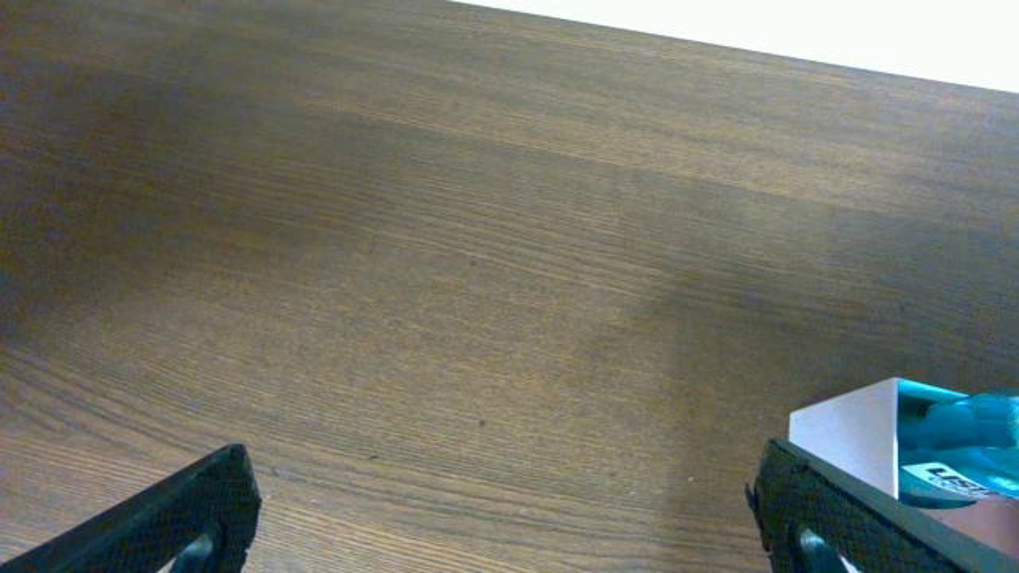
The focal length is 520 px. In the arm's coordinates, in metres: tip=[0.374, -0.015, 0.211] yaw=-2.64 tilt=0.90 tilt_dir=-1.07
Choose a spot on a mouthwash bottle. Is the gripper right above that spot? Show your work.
Mouthwash bottle: at (960, 432)
Spot straight below the gripper: (507, 511)
Offset right in the image ≈ 0.183 m
Offset up in the image ≈ 0.025 m
Image right, in the arm's axes = (cos(yaw), sin(yaw)) = (cos(-2.64), sin(-2.64)) = (-0.877, -0.481)
Image up, in the arm's axes = (-sin(yaw), cos(yaw)) = (0.481, -0.877)
Move = offset right × image right + offset up × image up = 0.183 × (-0.877, -0.481) + 0.025 × (0.481, -0.877) = (-0.148, -0.110) m
New position = tip + move = (0.374, -0.015) + (-0.148, -0.110) = (0.226, -0.125) m
Distance to move = √((-0.148)² + (-0.110)²) = 0.184 m
Lined up (within 0.02 m)? 0.184 ≥ 0.02, so no
